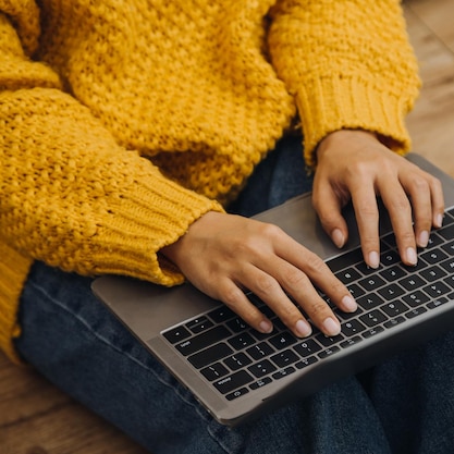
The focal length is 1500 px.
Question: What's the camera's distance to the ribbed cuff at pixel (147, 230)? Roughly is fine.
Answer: 116 cm.

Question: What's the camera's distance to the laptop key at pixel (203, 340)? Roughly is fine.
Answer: 111 cm.

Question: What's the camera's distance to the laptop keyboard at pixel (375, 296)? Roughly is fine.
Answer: 113 cm.

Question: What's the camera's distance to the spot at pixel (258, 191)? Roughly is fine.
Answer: 129 cm.

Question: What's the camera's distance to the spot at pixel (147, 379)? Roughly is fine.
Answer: 120 cm.

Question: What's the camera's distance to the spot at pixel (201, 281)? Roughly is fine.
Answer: 114 cm.

